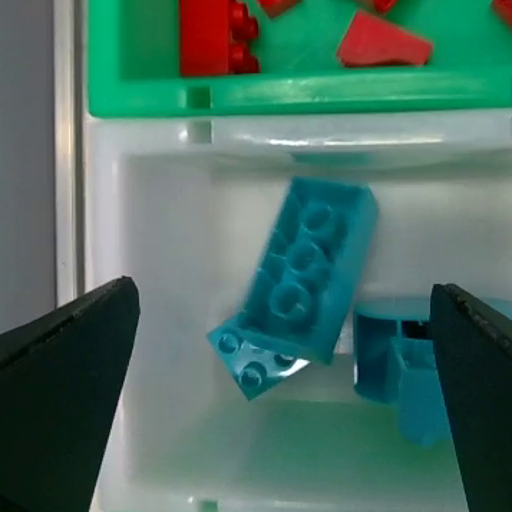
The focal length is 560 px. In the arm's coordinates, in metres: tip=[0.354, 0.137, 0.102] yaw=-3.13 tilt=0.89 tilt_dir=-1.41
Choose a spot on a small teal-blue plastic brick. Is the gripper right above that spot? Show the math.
Small teal-blue plastic brick: pixel (304, 283)
Spot straight below the gripper: (315, 274)
Offset right in the image ≈ -0.004 m
Offset up in the image ≈ -0.003 m
Image right, in the arm's axes = (cos(yaw), sin(yaw)) = (cos(-3.13), sin(-3.13)) = (-1.000, -0.012)
Image up, in the arm's axes = (-sin(yaw), cos(yaw)) = (0.012, -1.000)
Move = offset right · image right + offset up · image up = -0.004 · (-1.000, -0.012) + (-0.003) · (0.012, -1.000) = (0.004, 0.003) m
Target = tip + move = (0.354, 0.137) + (0.004, 0.003) = (0.358, 0.140) m
Distance to move = √(0.004² + 0.003²) = 0.005 m
Lined up (within 0.02 m)? 0.005 < 0.02, so yes
